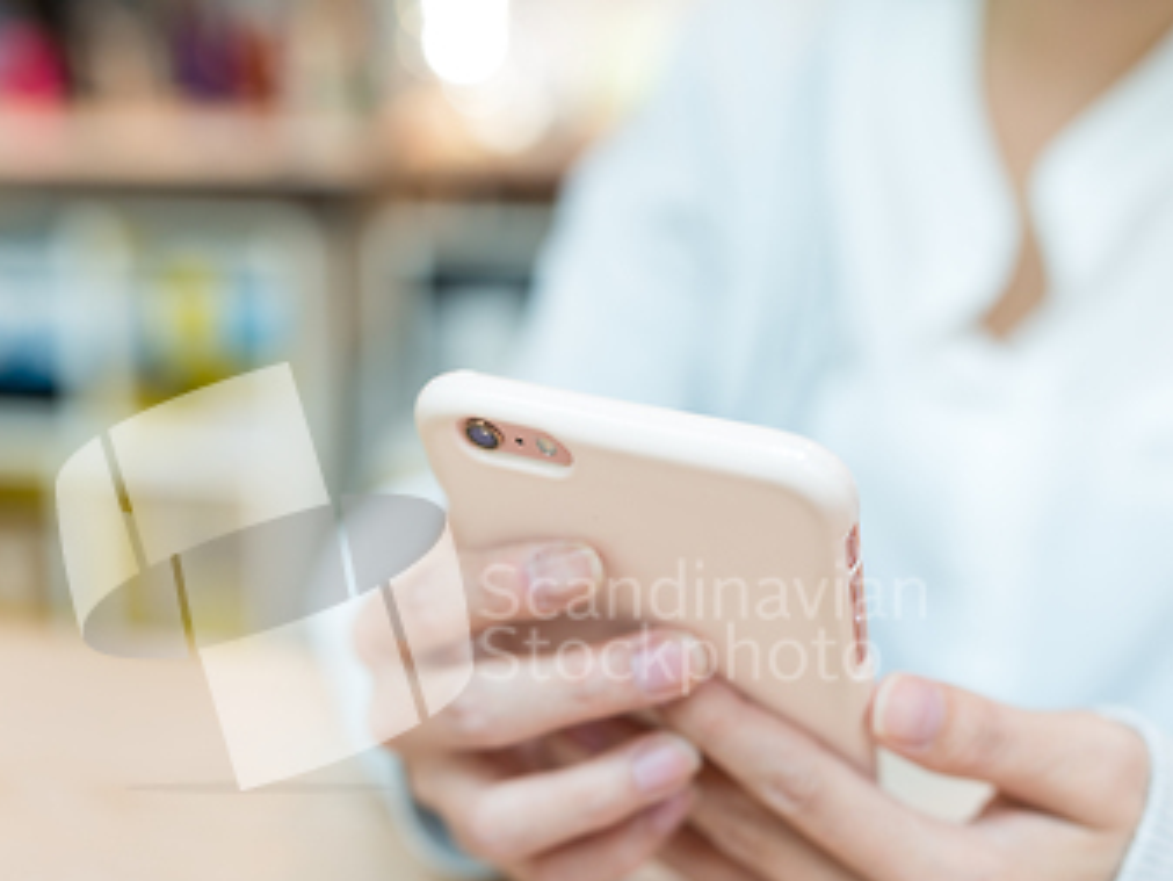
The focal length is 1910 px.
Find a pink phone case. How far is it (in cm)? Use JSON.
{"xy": [680, 531], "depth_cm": 30.5}
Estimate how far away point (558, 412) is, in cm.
29.9
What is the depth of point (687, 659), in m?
0.32
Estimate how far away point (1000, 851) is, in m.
0.32
